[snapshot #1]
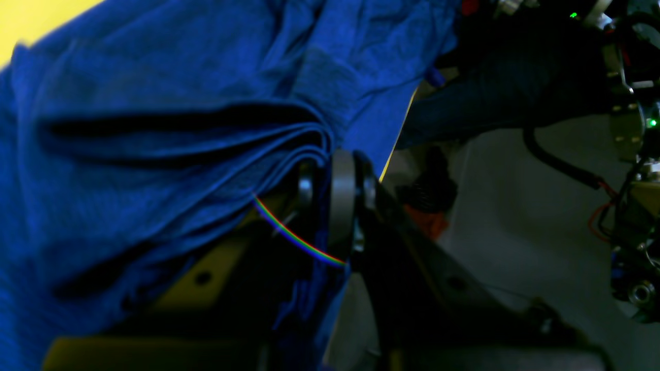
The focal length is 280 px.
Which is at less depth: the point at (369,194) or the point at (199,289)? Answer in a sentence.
That would be the point at (199,289).
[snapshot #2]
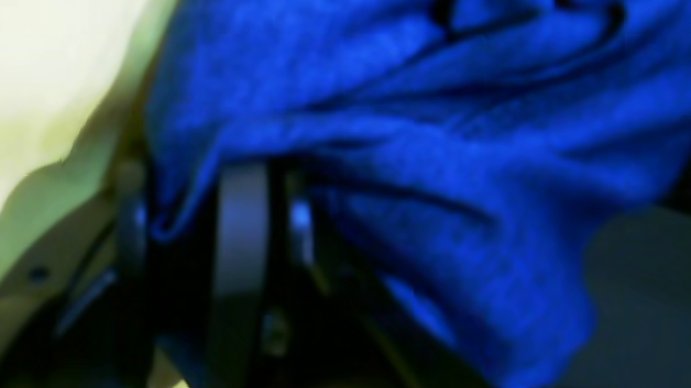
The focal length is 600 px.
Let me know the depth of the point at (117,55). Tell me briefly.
Roughly 10.5 centimetres from the viewpoint.
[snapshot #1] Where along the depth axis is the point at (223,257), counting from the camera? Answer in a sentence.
The camera is 6.7 centimetres from the point at (223,257).
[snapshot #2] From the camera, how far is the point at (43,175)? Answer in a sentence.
The point at (43,175) sits about 9.7 centimetres away.
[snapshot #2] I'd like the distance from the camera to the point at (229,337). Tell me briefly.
Around 9.3 centimetres.
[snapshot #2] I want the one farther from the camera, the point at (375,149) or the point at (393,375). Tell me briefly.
The point at (375,149).
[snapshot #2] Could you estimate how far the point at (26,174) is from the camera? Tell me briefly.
Somewhere near 9.4 centimetres.
